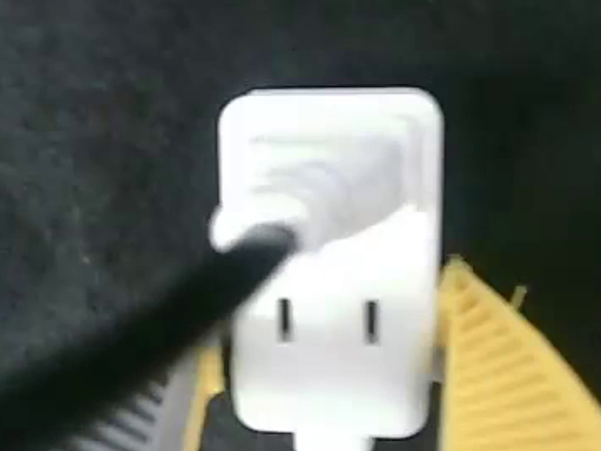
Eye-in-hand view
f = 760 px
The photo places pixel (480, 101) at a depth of 121 millimetres.
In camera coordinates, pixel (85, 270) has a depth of 133 millimetres.
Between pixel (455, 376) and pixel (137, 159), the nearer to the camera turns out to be pixel (455, 376).
